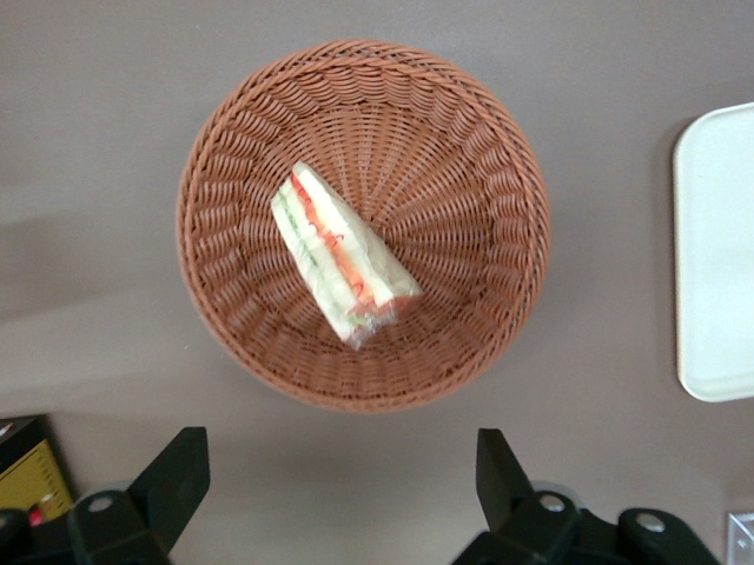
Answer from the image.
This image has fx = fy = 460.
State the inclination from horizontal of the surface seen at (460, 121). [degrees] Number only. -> 66
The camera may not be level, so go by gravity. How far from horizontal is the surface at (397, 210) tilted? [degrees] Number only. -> 6
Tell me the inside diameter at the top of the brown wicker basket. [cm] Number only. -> 27.2
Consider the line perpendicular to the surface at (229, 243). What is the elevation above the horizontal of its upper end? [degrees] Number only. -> 30
